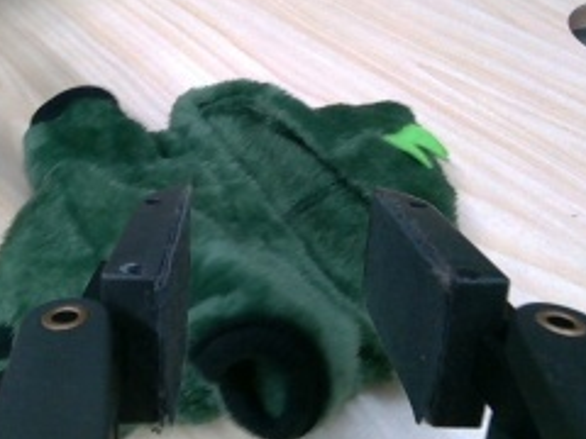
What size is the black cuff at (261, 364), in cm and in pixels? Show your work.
True size ≈ 3.6 cm
Edge pixels: (233, 325), (309, 430)
Size in pixels = √((309 − 233)² + (430 − 325)²) = 130 px
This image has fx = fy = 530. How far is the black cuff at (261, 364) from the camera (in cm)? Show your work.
Depth = focal length × true size ÷ size in pixels = 530 × 3.6 ÷ 130 = 14.7 cm
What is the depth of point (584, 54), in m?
0.27
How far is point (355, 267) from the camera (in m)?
0.20
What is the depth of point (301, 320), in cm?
13.5
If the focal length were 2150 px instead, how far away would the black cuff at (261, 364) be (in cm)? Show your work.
Depth = focal length × true size ÷ size in pixels = 2150 × 3.6 ÷ 130 = 59.5 cm
